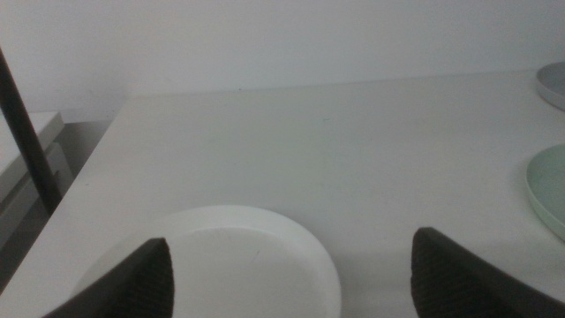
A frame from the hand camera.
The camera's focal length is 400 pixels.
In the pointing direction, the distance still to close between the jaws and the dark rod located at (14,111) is 10.3 in.
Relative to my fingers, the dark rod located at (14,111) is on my left.
